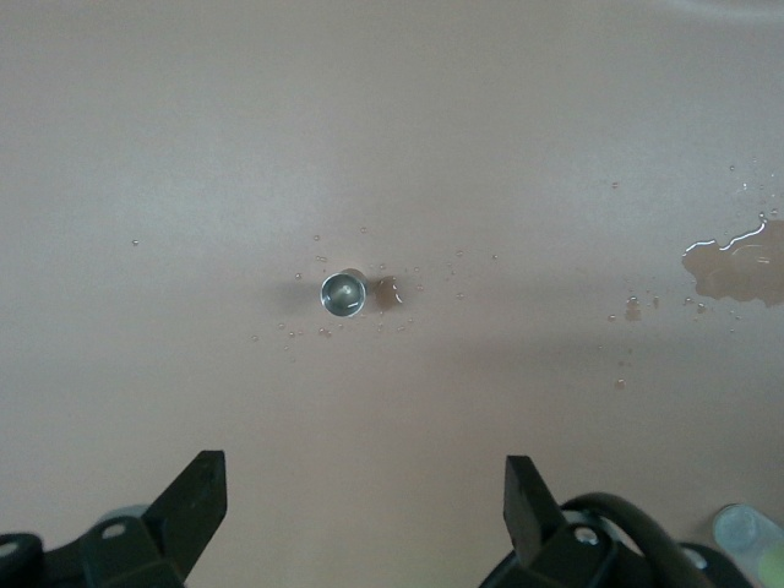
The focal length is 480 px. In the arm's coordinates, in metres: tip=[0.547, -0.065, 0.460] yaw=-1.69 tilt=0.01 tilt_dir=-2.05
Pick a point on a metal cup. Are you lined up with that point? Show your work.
Metal cup: at (344, 290)
Where the gripper would land: (384, 313)
Gap right in the picture ~ -0.041 m
Gap up in the picture ~ 0.039 m
Picture right, in the arm's axes = (cos(yaw), sin(yaw)) = (cos(-1.69), sin(-1.69)) = (-0.119, -0.993)
Picture up, in the arm's axes = (-sin(yaw), cos(yaw)) = (0.993, -0.119)
Move = gap right * picture right + gap up * picture up = -0.041 * (-0.119, -0.993) + 0.039 * (0.993, -0.119) = (0.044, 0.036) m
Goal = tip + move = (0.547, -0.065) + (0.044, 0.036) = (0.591, -0.029) m
Length of the move = sqrt(0.044**2 + 0.036**2) = 0.057 m
Lined up (within 0.02 m)? 0.057 >= 0.02, so no
